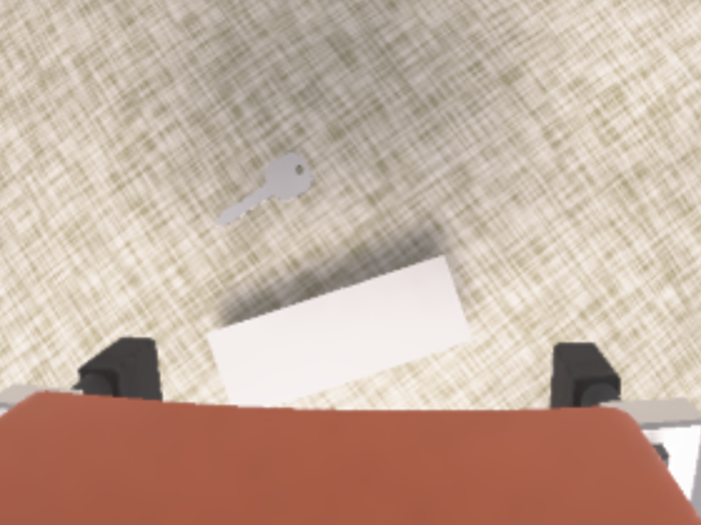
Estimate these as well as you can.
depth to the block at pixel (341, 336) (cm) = 26
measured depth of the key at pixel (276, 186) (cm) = 29
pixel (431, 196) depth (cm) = 29
